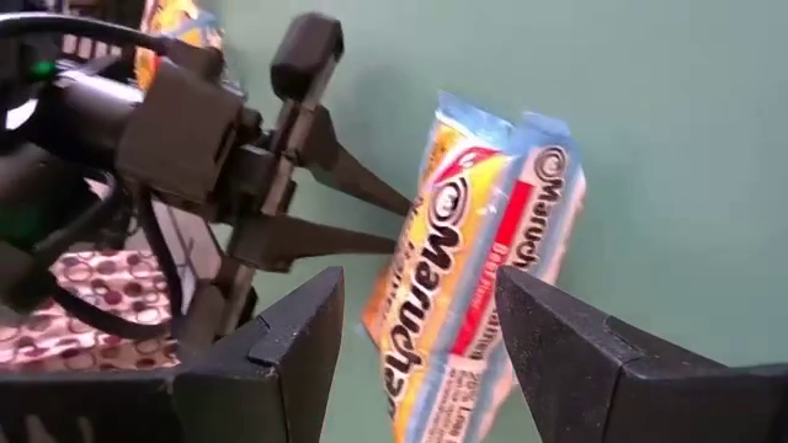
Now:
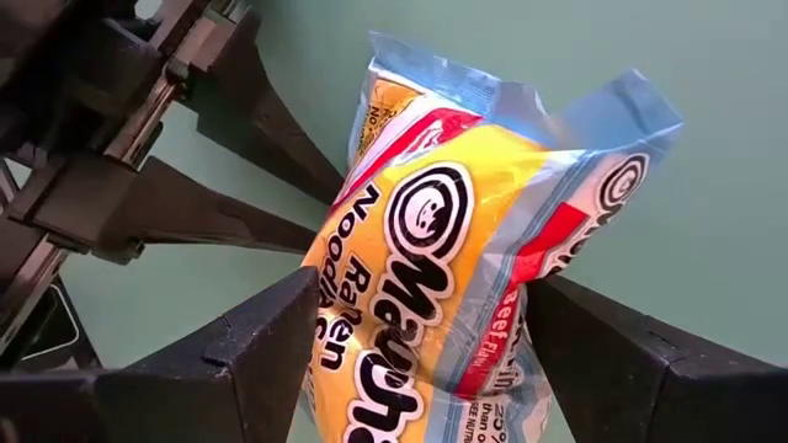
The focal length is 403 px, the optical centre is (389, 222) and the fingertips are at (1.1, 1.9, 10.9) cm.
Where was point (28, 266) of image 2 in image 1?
[238, 277]
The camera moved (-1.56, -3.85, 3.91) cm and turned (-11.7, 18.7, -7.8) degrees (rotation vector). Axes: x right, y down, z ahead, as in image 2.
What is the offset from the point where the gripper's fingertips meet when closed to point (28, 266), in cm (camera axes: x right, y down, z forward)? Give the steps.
In image 1: (238, 277)
Lens distortion: small
With the camera's turn undone = (238, 277) rotated by (11.7, -18.7, 7.8) degrees = (59, 161)
Shift in y = 161 − 266 = -105 px
Pixels from centre = 161 − 222 = -61 px
Depth = (focal length × move down − pixels from centre × move ahead) ÷ shift = (403 × (-3.85) − (-61) × 3.91) ÷ (-105) = (-1551.55 − (-238.51)) ÷ (-105) = -1313.04 ÷ (-105) = 12.5 cm
Right of the camera ≈ -11.4 cm
Down from the camera ≈ 1.4 cm
Offset = (right, down, depth) − fingertips = (-11.4, 1.4, 12.5) − (1.1, 1.9, 10.9) = (-12.5, -0.5, 1.6) cm
Would closing now pinch that exact spot? no
